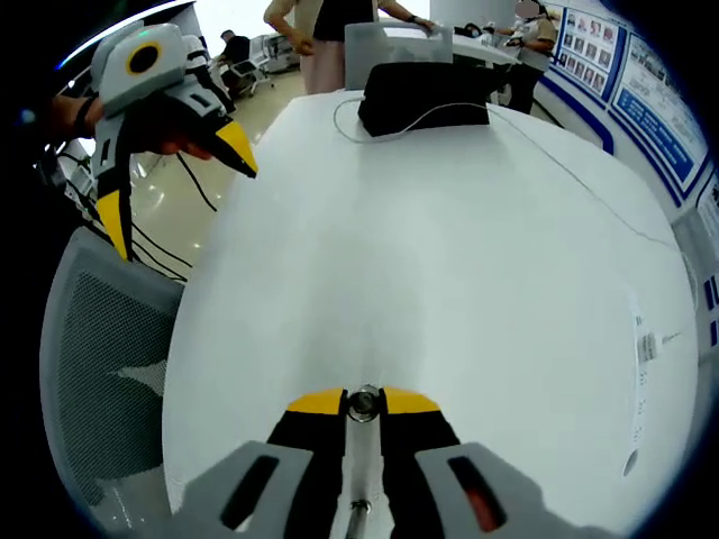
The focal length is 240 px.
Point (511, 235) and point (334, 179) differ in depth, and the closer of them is point (511, 235).
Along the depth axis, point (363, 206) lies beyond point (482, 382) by 8.1cm.
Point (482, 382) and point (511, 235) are 15.3cm apart.
